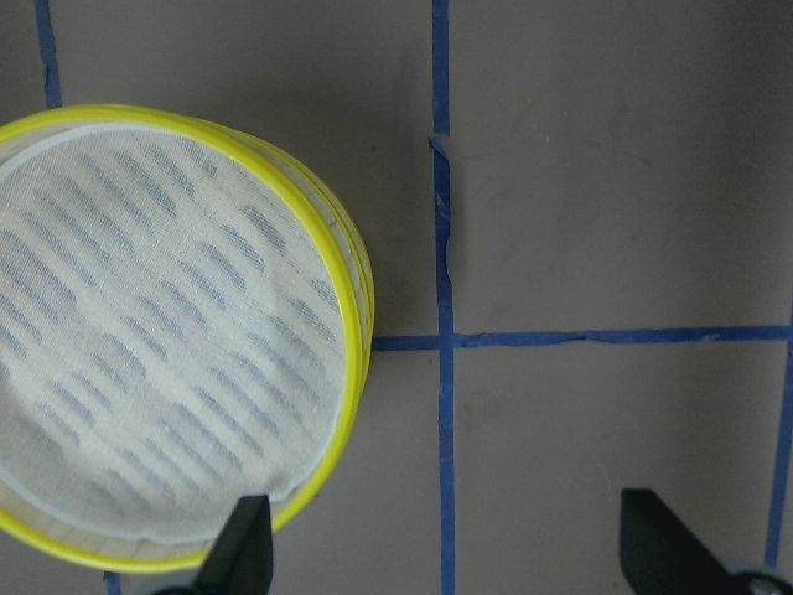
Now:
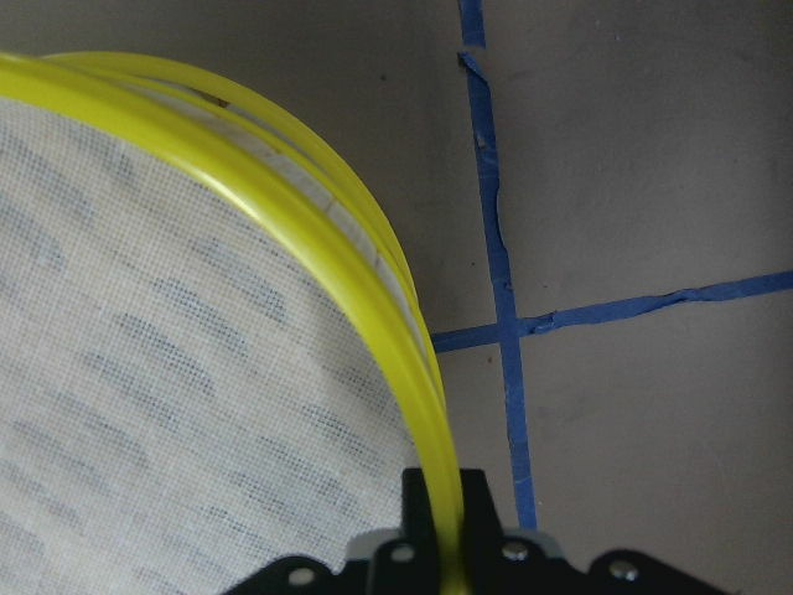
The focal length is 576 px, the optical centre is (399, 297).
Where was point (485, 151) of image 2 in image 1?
[441, 209]
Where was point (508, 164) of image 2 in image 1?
[458, 220]
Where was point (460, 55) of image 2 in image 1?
[430, 139]
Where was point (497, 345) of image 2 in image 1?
[437, 351]
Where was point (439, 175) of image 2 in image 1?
[406, 222]
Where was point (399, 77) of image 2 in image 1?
[385, 150]
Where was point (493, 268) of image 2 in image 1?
[439, 294]
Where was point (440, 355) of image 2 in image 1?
[391, 352]
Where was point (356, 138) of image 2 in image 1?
[349, 188]
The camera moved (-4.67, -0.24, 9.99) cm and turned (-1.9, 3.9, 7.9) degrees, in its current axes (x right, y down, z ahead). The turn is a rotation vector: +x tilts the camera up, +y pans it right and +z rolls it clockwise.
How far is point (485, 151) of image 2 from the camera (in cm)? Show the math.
Same point in image 1: (441, 209)
Lens distortion: small
Without the rotation = (441, 209) rotated by (1.9, -3.9, -7.9) degrees = (388, 187)
Disparity in x = 388 - 485 = -97 px
Pixels from centre = 388 - 399 = -11 px
Depth = (focal length * move right - pixels from centre * move ahead) / disparity = (576 * (-4.67) - (-11) * 9.99) / (-97) = (-2689.92 - (-109.89)) / (-97) = -2580.03 / (-97) = 26.6 cm
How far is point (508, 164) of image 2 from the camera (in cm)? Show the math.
Same point in image 1: (458, 220)
Lens distortion: small
Without the rotation = (458, 220) rotated by (1.9, -3.9, -7.9) degrees = (406, 196)
Disparity in x = 406 - 508 = -102 px
Pixels from centre = 406 - 399 = 7 px
Depth = (focal length * move right - pixels from centre * move ahead) / disparity = (576 * (-4.67) - 7 * 9.99) / (-102) = (-2689.92 - 69.93) / (-102) = -2759.85 / (-102) = 27.1 cm
